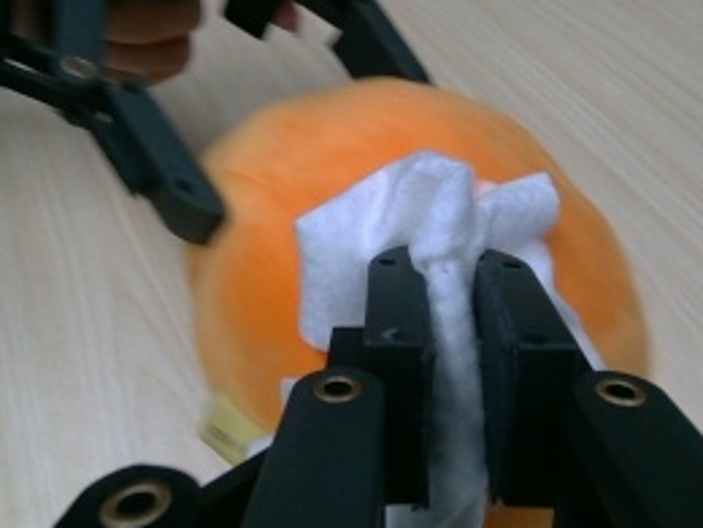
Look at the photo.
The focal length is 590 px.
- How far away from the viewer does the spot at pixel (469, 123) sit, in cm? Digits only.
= 13.5
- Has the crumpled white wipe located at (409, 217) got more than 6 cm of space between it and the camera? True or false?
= true
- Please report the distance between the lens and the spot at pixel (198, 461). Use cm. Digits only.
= 19.4
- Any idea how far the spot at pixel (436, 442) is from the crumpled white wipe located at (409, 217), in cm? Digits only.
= 3.7
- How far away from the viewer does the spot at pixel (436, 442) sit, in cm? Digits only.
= 8.5
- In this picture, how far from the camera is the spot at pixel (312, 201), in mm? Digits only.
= 117
